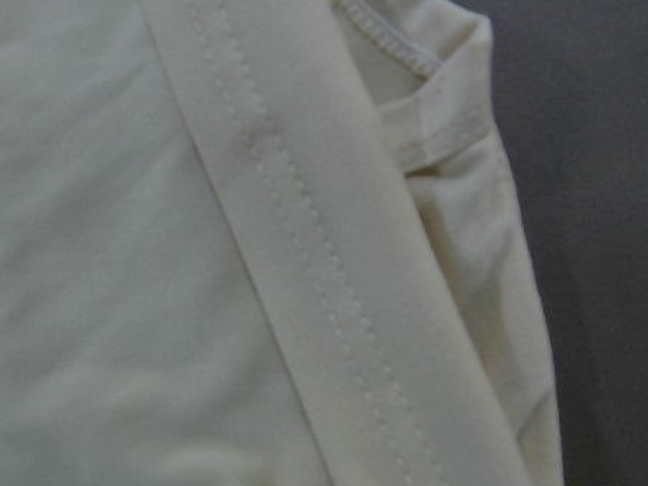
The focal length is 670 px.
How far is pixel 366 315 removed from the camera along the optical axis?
140mm

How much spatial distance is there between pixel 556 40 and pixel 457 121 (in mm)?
31

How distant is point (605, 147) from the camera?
0.14m

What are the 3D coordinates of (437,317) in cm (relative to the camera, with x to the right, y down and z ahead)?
(2.3, 1.5, 13.7)

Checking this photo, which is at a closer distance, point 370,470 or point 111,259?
point 370,470

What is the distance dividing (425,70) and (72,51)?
0.09 m

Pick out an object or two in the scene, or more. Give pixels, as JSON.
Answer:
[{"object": "stitched hem band", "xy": [274, 224]}]

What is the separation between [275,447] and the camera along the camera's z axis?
144 millimetres

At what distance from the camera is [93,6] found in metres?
0.17

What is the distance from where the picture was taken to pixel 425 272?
0.14 metres

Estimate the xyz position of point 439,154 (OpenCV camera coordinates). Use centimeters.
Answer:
(2.4, -1.9, 14.4)

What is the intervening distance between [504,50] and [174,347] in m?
0.10

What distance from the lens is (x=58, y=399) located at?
156mm

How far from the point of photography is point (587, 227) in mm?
144

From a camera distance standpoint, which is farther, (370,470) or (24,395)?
(24,395)

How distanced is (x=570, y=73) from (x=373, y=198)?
0.05 meters

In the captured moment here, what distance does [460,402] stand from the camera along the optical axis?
13.4 cm
